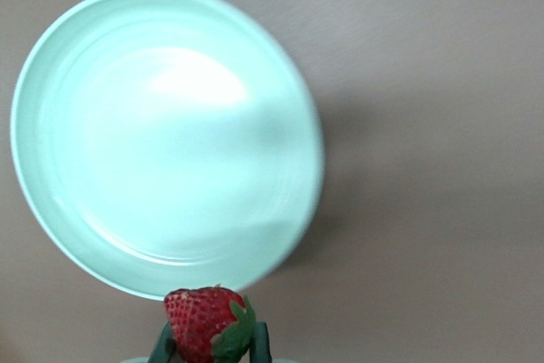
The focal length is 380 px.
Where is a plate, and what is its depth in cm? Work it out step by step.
Pixel: (165, 132)
Edge pixels: (14, 158), (317, 121)
Size in pixels = √((317 - 14)² + (158 - 121)²) = 305 px
Real size ≈ 19.2 cm
Depth = focal length · real size / size in pixels = 380 · 19.2 / 305 = 23.9 cm
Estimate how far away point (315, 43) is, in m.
0.219
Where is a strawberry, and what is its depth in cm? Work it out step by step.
Pixel: (212, 321)
Edge pixels: (176, 340), (254, 315)
Size in pixels = √((254 - 176)² + (340 - 315)²) = 82 px
Real size ≈ 3.3 cm
Depth = focal length · real size / size in pixels = 380 · 3.3 / 82 = 15.3 cm
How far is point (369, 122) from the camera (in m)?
0.229
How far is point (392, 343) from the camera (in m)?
0.277
